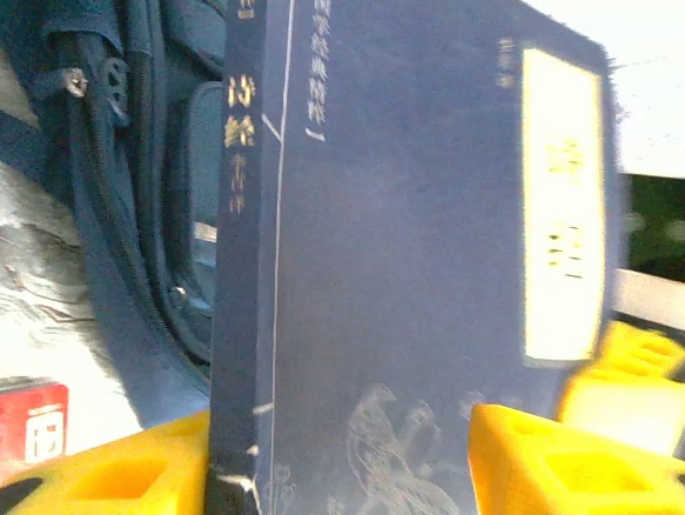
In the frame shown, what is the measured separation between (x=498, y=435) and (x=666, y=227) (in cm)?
15.6

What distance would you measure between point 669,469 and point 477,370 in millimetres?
55

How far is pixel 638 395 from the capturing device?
12.8cm

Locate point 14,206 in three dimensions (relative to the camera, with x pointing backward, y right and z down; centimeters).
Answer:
(-23.9, -17.0, -2.6)

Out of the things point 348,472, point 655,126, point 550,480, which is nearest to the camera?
point 550,480

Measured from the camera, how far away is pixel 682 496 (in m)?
0.06

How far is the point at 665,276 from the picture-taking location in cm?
18.4

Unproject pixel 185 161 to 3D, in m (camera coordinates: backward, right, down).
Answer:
(-0.261, -0.089, -0.054)

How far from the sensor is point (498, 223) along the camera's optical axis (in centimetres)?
12.3

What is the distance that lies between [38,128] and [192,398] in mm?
167

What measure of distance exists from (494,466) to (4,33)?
11.16 inches

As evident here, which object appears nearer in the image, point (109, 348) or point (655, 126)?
point (109, 348)

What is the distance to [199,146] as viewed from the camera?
10.63 inches

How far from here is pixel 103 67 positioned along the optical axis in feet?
0.75

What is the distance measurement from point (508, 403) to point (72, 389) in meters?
0.25

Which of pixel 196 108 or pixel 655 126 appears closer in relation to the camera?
pixel 196 108

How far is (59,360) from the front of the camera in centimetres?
25.6

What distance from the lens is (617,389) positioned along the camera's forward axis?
12.8 cm

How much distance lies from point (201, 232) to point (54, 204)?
8.2cm

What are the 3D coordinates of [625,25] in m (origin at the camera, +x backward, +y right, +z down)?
(-0.705, 0.442, -0.362)

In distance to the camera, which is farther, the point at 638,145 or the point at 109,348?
the point at 638,145

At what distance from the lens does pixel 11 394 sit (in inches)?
9.12

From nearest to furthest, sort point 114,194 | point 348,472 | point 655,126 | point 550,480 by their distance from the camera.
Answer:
point 550,480
point 348,472
point 114,194
point 655,126
